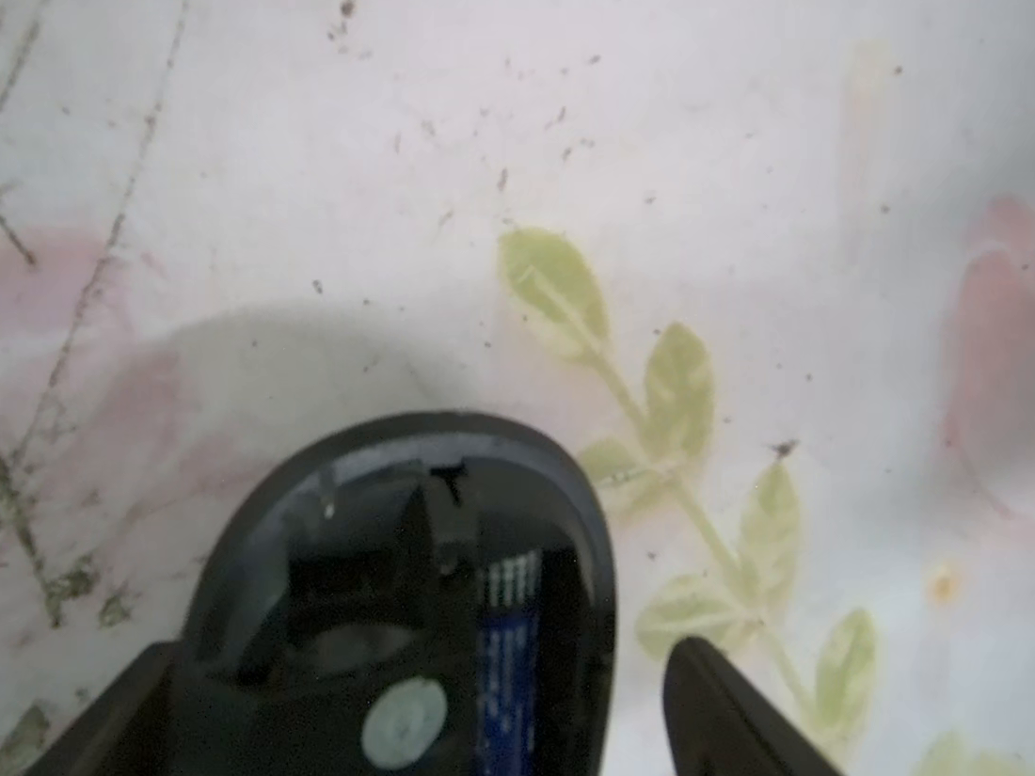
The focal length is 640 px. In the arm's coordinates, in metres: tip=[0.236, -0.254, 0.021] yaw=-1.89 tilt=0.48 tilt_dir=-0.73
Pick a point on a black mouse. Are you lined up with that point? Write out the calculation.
Black mouse: pixel (396, 599)
Where the gripper would land: (426, 676)
Error right in the picture ≈ -0.008 m
Error up in the picture ≈ 0.021 m
Picture right, in the arm's axes = (cos(yaw), sin(yaw)) = (cos(-1.89), sin(-1.89)) = (-0.314, -0.949)
Picture up, in the arm's axes = (-sin(yaw), cos(yaw)) = (0.949, -0.314)
Move = error right × picture right + error up × picture up = -0.008 × (-0.314, -0.949) + 0.021 × (0.949, -0.314) = (0.022, 0.001) m
Target = tip + move = (0.236, -0.254) + (0.022, 0.001) = (0.258, -0.253) m
Distance to move = √(0.022² + 0.001²) = 0.022 m
Lined up (within 0.02 m)? 0.022 ≥ 0.02, so no
